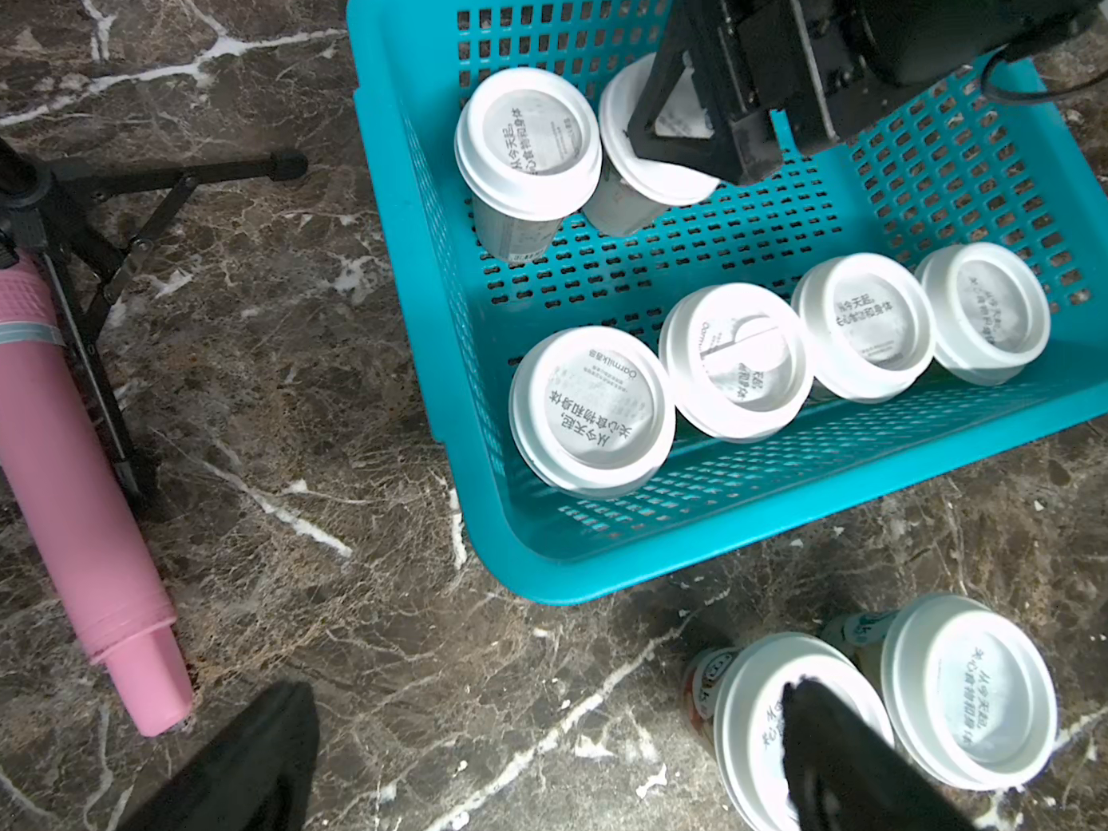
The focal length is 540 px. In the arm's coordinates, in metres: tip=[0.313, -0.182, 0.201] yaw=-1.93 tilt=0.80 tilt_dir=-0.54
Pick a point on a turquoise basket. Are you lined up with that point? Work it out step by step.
Turquoise basket: pixel (781, 508)
Spot straight below the gripper: (478, 630)
Offset right in the picture ≈ 0.103 m
Offset up in the picture ≈ 0.045 m
Picture right, in the arm's axes = (cos(yaw), sin(yaw)) = (cos(-1.93), sin(-1.93)) = (-0.352, -0.936)
Picture up, in the arm's axes = (-sin(yaw), cos(yaw)) = (0.936, -0.352)
Move = offset right × picture right + offset up × picture up = 0.103 × (-0.352, -0.936) + 0.045 × (0.936, -0.352) = (0.006, -0.112) m
Target = tip + move = (0.313, -0.182) + (0.006, -0.112) = (0.319, -0.294) m
Distance to move = √(0.006² + (-0.112)²) = 0.112 m
Lined up (within 0.02 m)? 0.112 ≥ 0.02, so no
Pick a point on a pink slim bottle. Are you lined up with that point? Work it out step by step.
Pink slim bottle: pixel (43, 449)
Spot straight below the gripper: (478, 630)
Offset right in the picture ≈ -0.186 m
Offset up in the picture ≈ 0.070 m
Picture right, in the arm's axes = (cos(yaw), sin(yaw)) = (cos(-1.93), sin(-1.93)) = (-0.352, -0.936)
Picture up, in the arm's axes = (-sin(yaw), cos(yaw)) = (0.936, -0.352)
Move = offset right × picture right + offset up × picture up = -0.186 × (-0.352, -0.936) + 0.070 × (0.936, -0.352) = (0.131, 0.149) m
Target = tip + move = (0.313, -0.182) + (0.131, 0.149) = (0.444, -0.033) m
Distance to move = √(0.131² + 0.149²) = 0.198 m
Lined up (within 0.02 m)? 0.198 ≥ 0.02, so no
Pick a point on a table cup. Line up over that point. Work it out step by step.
Table cup: pixel (748, 723)
Spot straight below the gripper: (478, 630)
Offset right in the picture ≈ 0.098 m
Offset up in the picture ≈ -0.028 m
Picture right, in the arm's axes = (cos(yaw), sin(yaw)) = (cos(-1.93), sin(-1.93)) = (-0.352, -0.936)
Picture up, in the arm's axes = (-sin(yaw), cos(yaw)) = (0.936, -0.352)
Move = offset right × picture right + offset up × picture up = 0.098 × (-0.352, -0.936) + (-0.028) × (0.936, -0.352) = (-0.061, -0.082) m
Target = tip + move = (0.313, -0.182) + (-0.061, -0.082) = (0.252, -0.264) m
Distance to move = √((-0.061)² + (-0.082)²) = 0.102 m
Lined up already (within 0.02 m)? 0.102 ≥ 0.02, so no
